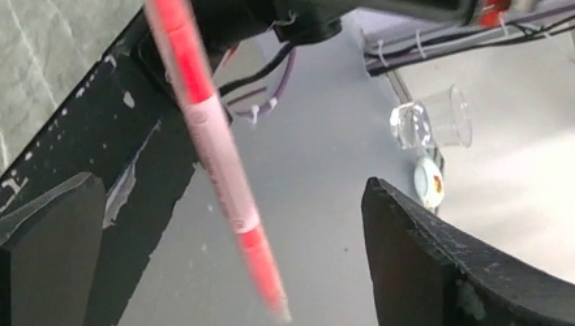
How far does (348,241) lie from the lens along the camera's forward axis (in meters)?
0.65

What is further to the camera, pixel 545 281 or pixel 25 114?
pixel 25 114

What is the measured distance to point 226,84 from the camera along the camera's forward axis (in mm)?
505

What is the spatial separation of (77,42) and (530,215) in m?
1.16

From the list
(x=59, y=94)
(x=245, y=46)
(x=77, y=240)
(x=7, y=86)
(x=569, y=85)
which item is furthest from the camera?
(x=569, y=85)

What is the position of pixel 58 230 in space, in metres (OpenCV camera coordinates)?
(-0.047, 0.014, 0.113)

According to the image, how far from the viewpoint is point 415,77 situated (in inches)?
36.06

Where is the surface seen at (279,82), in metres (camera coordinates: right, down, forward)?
(-0.009, -0.083, 0.578)

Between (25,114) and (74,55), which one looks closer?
(25,114)

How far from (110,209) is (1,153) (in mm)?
81

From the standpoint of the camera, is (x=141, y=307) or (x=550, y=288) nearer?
(x=550, y=288)

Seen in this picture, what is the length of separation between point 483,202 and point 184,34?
4.086 ft

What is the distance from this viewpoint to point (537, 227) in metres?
1.32

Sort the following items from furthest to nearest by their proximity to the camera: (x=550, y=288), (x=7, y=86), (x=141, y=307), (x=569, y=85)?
(x=569, y=85)
(x=141, y=307)
(x=7, y=86)
(x=550, y=288)

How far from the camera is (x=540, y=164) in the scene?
114.6 centimetres

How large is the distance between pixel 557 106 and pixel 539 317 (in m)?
1.05

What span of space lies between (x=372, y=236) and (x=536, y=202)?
1.23m

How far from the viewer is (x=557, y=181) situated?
1.18 metres

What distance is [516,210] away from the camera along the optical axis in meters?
1.29

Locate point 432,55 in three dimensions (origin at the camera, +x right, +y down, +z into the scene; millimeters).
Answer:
(192, -145, 755)

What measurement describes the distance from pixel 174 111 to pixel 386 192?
0.33 m

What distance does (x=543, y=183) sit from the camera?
1.19m

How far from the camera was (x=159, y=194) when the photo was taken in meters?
0.41
